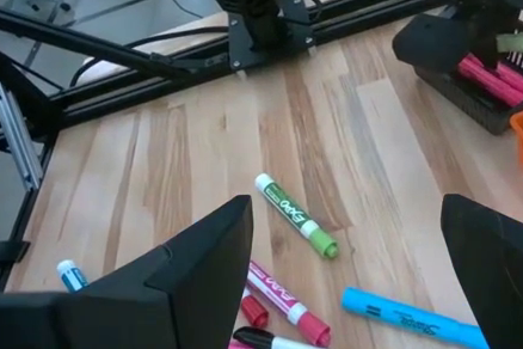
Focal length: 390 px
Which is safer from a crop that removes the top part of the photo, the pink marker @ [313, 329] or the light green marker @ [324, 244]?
the pink marker
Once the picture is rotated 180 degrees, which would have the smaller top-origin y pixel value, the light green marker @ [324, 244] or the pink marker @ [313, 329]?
the pink marker
